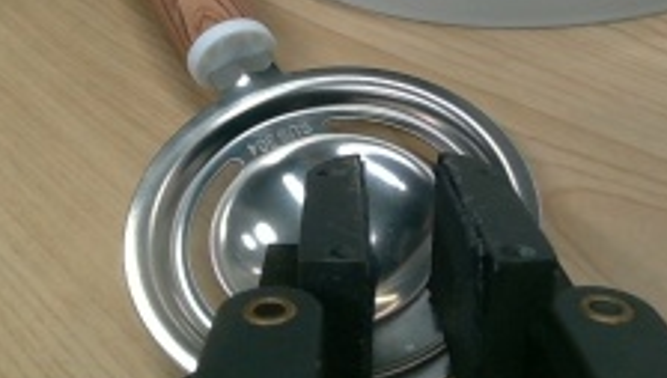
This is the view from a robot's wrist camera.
Question: Can you tell me whether point 600,34 or point 454,96 is closer to the camera?
Answer: Point 454,96.

Question: Tell me the distance from the camera to point 218,105.
Answer: Around 11.8 cm.

Question: Which is nearer to the camera, would you say: point 4,49 or point 525,102?
Answer: Point 525,102.

